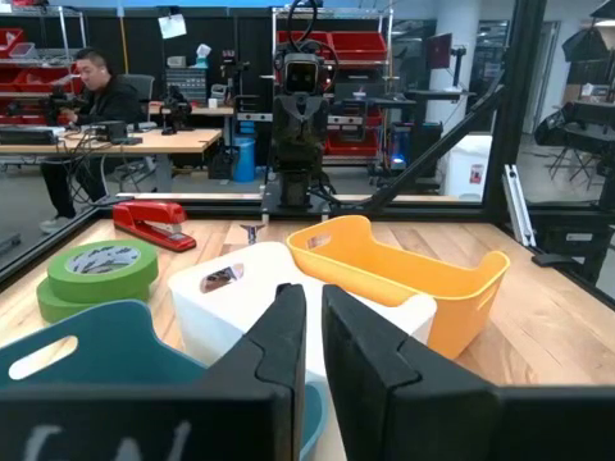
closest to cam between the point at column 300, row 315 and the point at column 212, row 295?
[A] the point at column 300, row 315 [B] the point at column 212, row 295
A
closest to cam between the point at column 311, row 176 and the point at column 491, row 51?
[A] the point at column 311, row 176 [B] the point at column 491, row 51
A
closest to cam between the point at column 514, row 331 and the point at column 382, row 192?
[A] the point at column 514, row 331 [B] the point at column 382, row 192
A
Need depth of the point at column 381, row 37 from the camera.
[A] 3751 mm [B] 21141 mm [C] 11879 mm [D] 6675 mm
A
